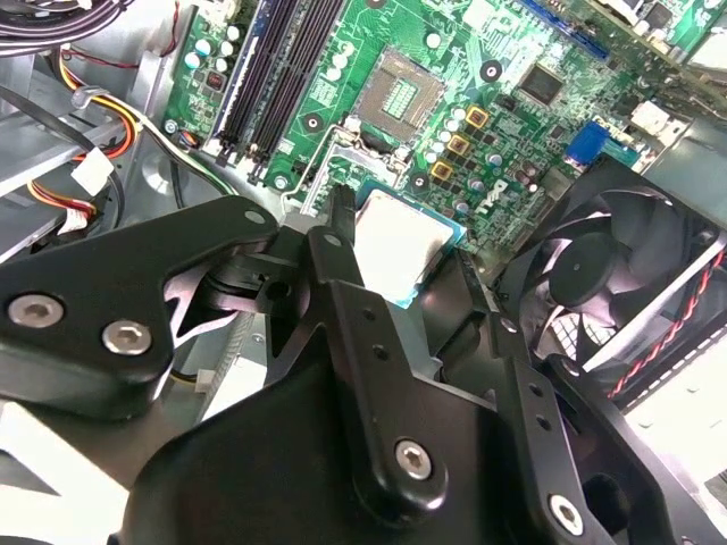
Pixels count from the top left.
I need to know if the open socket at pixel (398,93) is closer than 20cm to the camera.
no

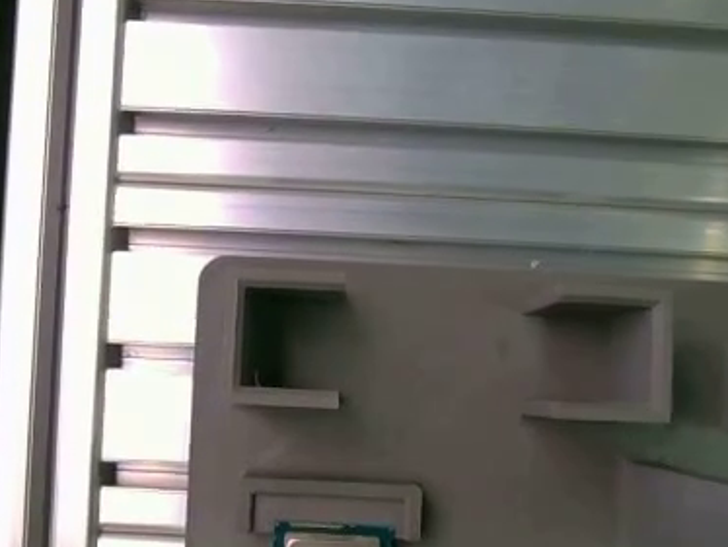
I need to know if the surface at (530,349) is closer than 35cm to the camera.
yes

